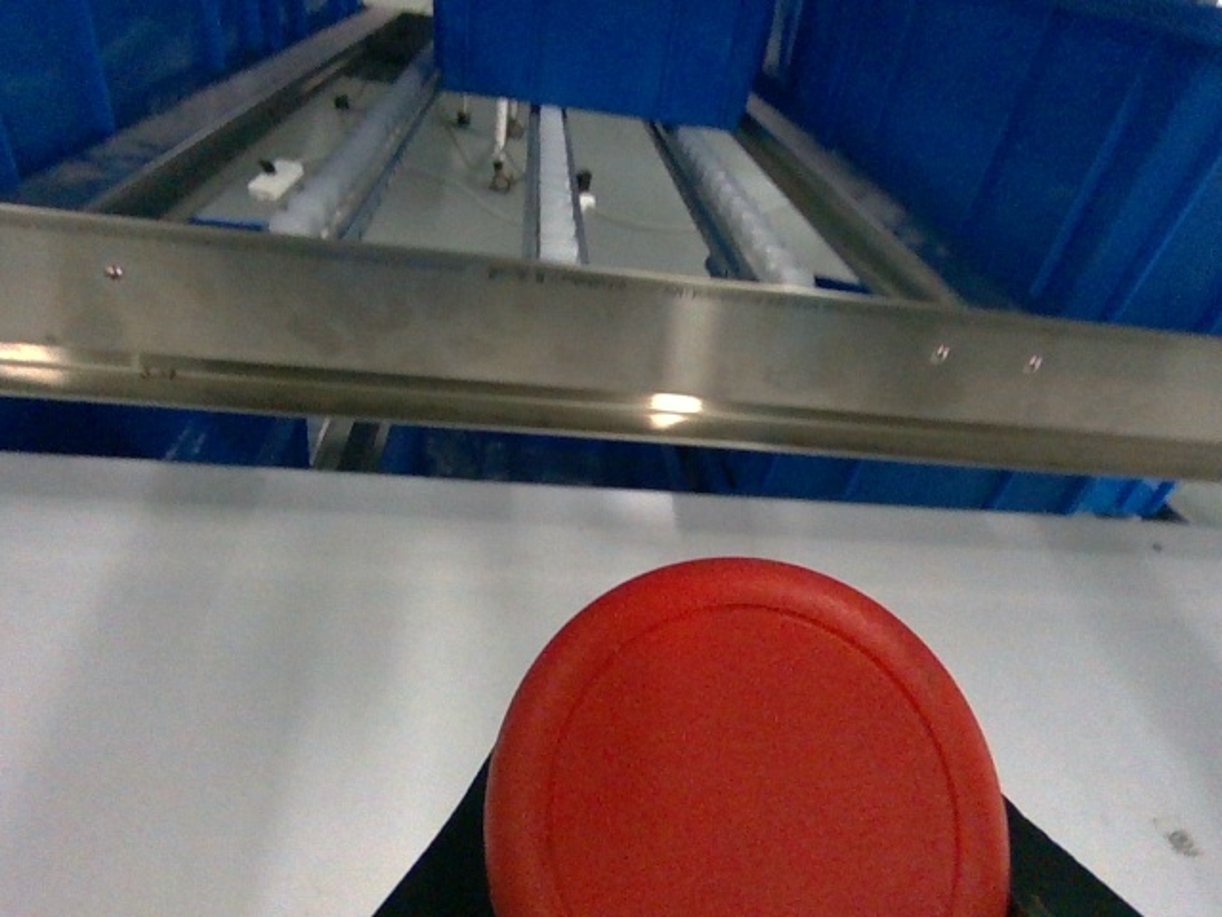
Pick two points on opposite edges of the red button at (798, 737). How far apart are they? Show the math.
Physical size ≈ 4.2 cm
Opposite edges: (499, 737), (984, 737)
Size in the image = 984 - 499 = 485 px
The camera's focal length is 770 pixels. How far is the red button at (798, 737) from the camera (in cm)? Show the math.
Depth = focal length · physical size / size in the image = 770 · 4.2 / 485 = 6.7 cm
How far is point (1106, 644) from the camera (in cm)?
49.4
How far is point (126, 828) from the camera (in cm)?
33.2
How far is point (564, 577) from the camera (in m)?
0.459
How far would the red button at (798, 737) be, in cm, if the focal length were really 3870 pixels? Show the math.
Depth = focal length · physical size / size in the image = 3870 · 4.2 / 485 = 33.5 cm
